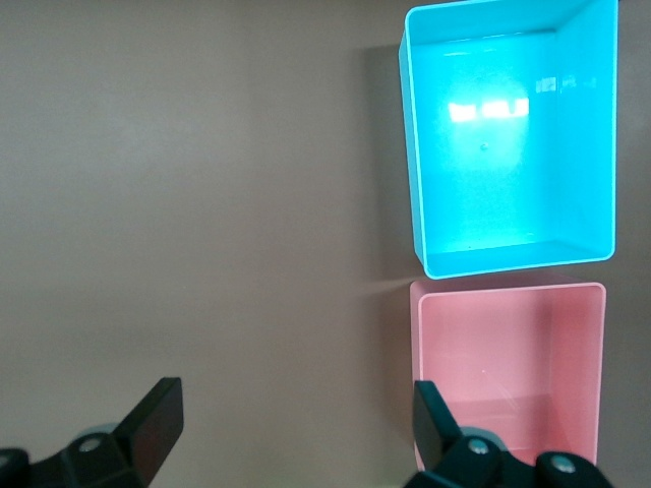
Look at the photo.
Prompt: Is a pink bin in the frame?
Response: yes

Prompt: What's the depth to pixel (131, 179)? A rough figure will do.
Response: 23 inches

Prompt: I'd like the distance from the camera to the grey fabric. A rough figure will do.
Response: not in this picture

Prompt: Pixel (72, 254) is how far from the camera? A rough figure will do.
Response: 23 inches

